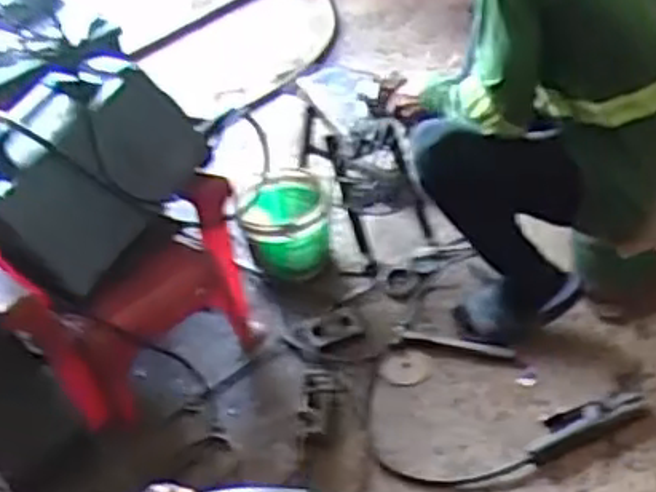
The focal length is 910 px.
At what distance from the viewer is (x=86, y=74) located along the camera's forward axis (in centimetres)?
155.3

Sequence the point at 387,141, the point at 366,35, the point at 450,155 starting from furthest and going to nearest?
the point at 366,35, the point at 387,141, the point at 450,155

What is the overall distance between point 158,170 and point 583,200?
2.461 feet

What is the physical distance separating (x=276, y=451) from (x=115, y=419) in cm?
27.8

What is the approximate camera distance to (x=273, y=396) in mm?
1688

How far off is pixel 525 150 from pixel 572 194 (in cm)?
13.1

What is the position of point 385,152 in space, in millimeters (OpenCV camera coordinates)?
(114, -184, 1793)

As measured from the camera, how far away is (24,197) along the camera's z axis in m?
1.485

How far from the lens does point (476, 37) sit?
1451 mm

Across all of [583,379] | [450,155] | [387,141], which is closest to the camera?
[450,155]

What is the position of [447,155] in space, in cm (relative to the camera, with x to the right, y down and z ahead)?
(19.2, -14.5, 145.1)

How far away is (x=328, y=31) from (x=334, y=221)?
2.431ft

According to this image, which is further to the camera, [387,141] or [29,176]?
[387,141]

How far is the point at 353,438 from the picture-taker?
5.175 feet

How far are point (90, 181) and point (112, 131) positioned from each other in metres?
0.091

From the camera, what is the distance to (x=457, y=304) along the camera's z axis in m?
1.815

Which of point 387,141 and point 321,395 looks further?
point 387,141

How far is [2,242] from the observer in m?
1.476

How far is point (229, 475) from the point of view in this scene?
61.34 inches

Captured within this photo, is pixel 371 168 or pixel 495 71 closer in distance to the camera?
pixel 495 71

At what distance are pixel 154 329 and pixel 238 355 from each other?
0.172m

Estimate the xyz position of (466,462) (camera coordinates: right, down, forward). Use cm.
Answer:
(23.3, 36.3, 150.8)

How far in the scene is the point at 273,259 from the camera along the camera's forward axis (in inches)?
71.83
